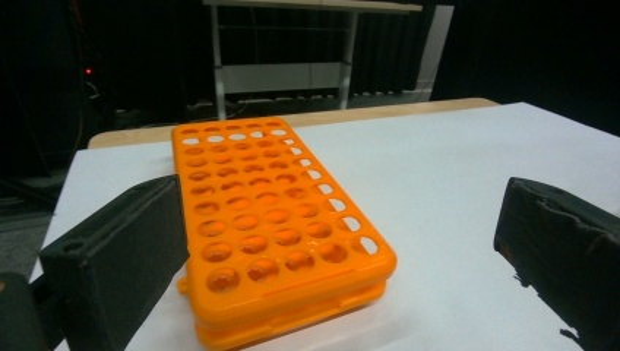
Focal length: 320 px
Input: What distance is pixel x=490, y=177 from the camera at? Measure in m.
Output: 0.4 m
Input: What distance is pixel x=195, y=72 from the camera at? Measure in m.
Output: 2.0 m
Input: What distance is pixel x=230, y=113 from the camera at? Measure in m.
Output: 2.1 m
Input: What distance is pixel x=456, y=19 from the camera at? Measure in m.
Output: 1.4 m
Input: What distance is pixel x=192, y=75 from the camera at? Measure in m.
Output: 2.0 m
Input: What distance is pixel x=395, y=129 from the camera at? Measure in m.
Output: 0.5 m
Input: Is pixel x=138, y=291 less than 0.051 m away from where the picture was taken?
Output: Nope
